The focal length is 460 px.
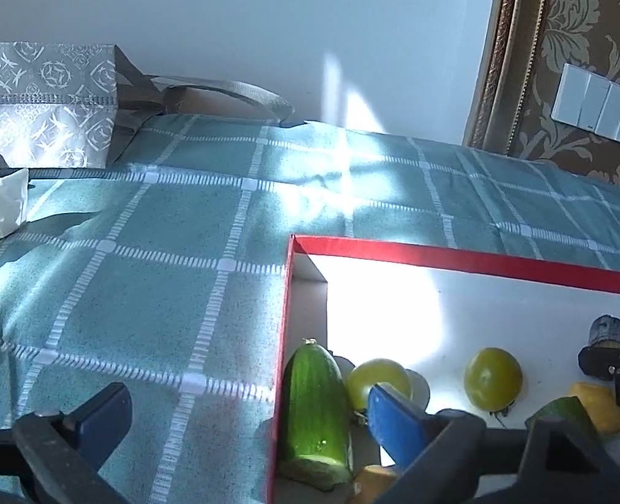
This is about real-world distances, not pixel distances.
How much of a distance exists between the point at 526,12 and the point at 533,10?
0.012 meters

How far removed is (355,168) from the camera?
0.460 meters

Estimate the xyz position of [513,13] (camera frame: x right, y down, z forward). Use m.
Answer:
(0.277, -0.312, 0.499)

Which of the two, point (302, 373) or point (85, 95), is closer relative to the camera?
point (302, 373)

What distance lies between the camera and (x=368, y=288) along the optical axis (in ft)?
1.005

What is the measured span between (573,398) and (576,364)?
0.259ft

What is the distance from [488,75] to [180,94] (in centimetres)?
40.2

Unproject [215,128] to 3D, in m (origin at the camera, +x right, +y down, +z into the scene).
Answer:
(-0.106, -0.142, 0.501)

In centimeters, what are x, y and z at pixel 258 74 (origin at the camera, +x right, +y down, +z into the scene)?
(-7.2, -27.1, 65.6)

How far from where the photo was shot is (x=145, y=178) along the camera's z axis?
392mm

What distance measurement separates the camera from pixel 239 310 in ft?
0.920

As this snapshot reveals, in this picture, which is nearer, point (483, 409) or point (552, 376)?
point (483, 409)

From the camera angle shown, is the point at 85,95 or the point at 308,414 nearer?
the point at 308,414

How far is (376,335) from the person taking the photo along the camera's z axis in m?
0.276

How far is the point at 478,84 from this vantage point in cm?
57.0

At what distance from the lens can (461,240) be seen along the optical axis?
384 mm

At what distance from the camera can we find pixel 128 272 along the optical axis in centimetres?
29.4

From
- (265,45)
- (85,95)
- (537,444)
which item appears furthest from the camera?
(265,45)

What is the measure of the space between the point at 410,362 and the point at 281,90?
1.730 feet

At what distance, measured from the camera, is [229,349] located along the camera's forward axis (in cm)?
25.4

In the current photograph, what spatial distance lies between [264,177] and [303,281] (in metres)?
0.148

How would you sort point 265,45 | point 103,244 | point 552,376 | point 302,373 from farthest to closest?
point 265,45
point 103,244
point 552,376
point 302,373

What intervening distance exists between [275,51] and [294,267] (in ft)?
1.483
